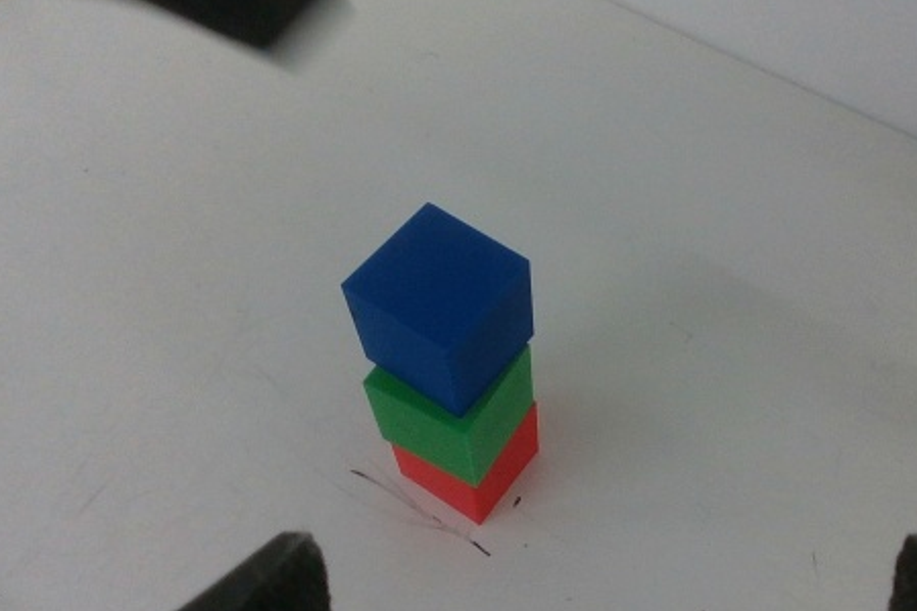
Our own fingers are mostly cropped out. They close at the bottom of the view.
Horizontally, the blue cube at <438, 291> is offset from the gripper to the left.
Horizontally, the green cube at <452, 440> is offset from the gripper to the left.
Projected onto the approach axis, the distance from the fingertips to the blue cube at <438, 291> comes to 0.229 m.
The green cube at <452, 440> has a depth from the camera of 0.385 m.
